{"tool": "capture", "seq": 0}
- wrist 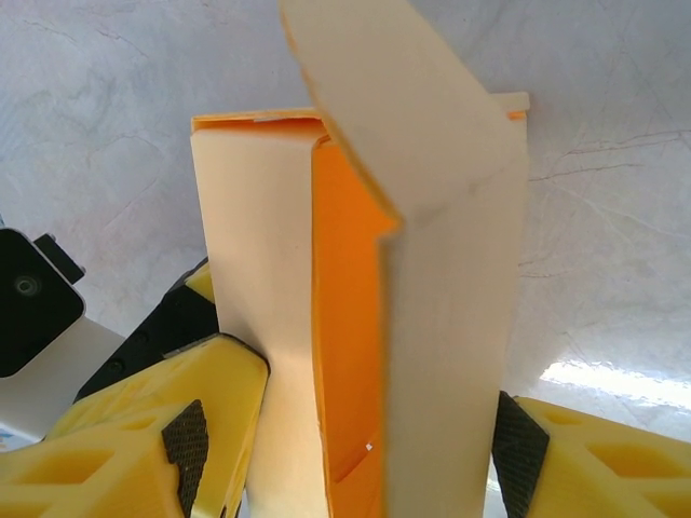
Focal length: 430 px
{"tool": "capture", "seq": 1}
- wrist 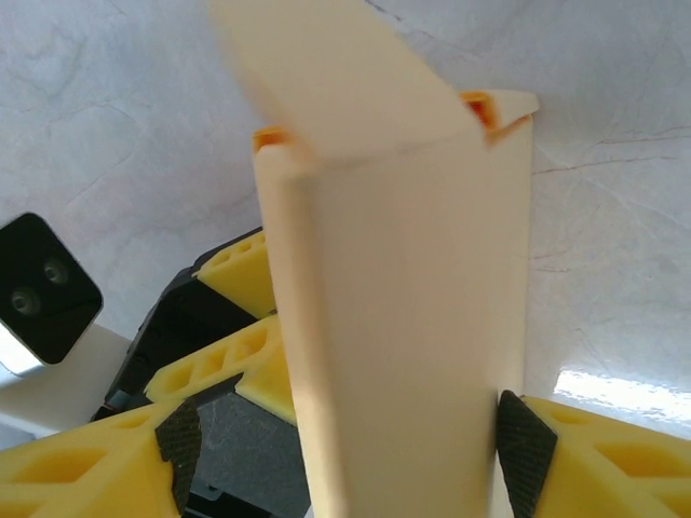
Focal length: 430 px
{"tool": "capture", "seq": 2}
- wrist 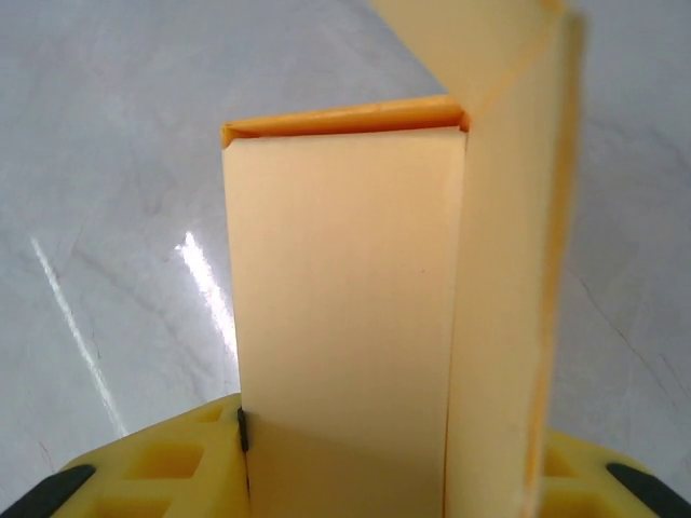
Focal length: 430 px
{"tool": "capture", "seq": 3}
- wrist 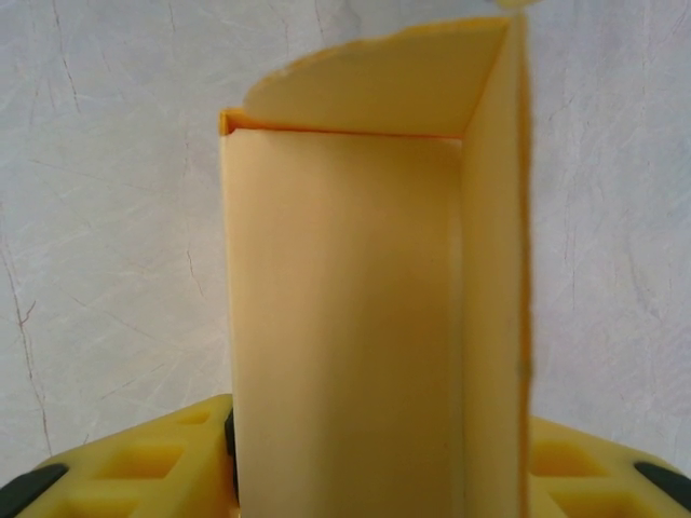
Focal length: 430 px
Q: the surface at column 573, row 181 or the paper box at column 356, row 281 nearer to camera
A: The paper box at column 356, row 281
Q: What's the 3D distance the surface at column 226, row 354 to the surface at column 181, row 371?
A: About 0.016 m
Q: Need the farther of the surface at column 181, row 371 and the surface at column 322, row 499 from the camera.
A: The surface at column 181, row 371
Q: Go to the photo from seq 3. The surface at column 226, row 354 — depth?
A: About 0.158 m
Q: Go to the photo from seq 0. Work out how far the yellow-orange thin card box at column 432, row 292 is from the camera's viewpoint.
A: About 0.065 m
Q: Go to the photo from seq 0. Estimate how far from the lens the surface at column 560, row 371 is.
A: About 0.168 m
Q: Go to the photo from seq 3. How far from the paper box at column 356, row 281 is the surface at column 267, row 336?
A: About 0.016 m
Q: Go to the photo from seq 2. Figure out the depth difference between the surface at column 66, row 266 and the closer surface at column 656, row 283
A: About 0.068 m
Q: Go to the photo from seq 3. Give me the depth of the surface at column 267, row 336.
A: About 0.065 m
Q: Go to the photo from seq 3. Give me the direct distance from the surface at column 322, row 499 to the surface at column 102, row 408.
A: About 0.107 m
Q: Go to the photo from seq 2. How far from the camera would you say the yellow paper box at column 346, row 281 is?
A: About 0.070 m
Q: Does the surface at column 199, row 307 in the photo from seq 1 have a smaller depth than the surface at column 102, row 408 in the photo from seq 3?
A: No
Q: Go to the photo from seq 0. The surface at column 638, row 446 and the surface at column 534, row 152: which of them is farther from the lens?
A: The surface at column 534, row 152
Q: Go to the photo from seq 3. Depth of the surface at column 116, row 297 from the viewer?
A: About 0.142 m
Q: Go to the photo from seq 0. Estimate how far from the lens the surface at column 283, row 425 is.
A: About 0.129 m
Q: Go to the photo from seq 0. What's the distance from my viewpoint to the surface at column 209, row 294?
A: About 0.172 m
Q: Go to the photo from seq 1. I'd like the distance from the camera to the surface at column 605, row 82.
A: About 0.130 m
